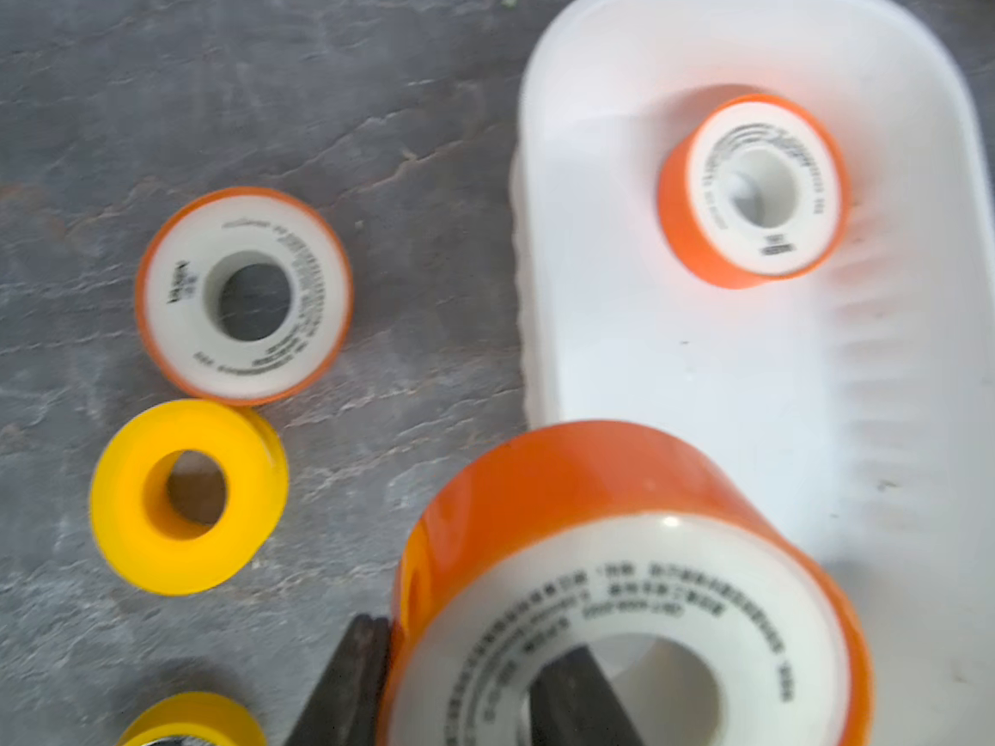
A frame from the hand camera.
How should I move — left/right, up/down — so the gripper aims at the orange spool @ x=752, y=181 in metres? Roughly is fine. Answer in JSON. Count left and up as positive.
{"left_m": -0.12, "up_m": 0.03}
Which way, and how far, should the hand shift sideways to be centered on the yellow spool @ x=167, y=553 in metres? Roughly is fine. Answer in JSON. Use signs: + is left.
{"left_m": 0.09}
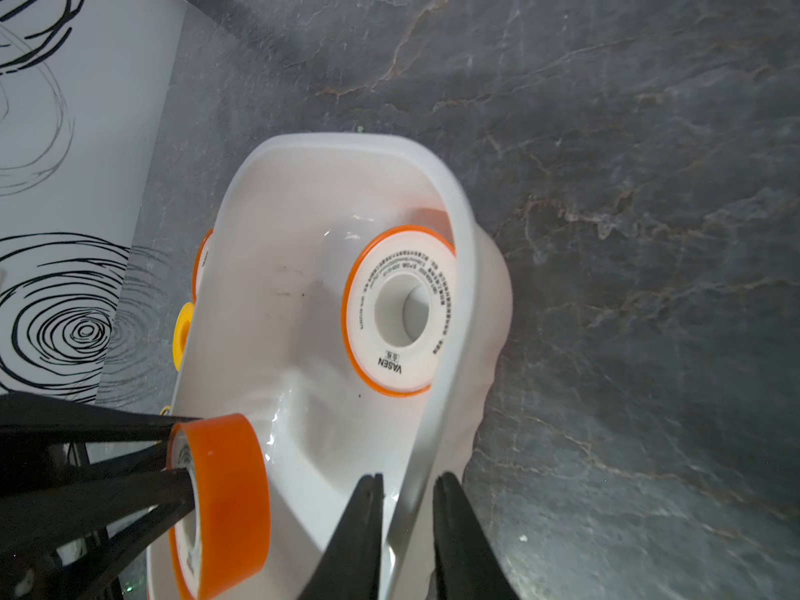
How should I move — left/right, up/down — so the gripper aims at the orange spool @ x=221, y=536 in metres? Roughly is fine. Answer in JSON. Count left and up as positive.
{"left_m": 0.07, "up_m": -0.05}
